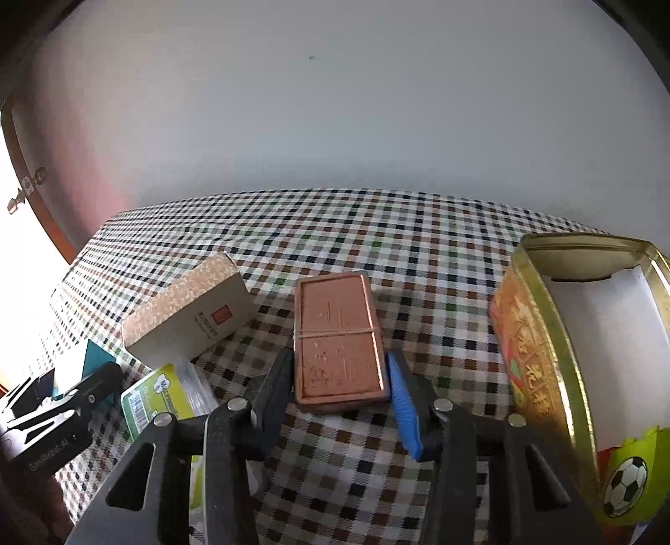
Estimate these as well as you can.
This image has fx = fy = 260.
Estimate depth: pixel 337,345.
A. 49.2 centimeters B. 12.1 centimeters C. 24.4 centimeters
B
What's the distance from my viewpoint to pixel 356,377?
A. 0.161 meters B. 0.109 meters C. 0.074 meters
B
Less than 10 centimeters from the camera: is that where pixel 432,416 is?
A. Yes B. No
A
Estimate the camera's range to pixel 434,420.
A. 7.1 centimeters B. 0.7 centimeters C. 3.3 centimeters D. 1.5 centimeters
A
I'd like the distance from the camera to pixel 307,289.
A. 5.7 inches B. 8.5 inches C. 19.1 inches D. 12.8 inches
A
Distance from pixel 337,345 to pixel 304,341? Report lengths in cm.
1.6 centimeters
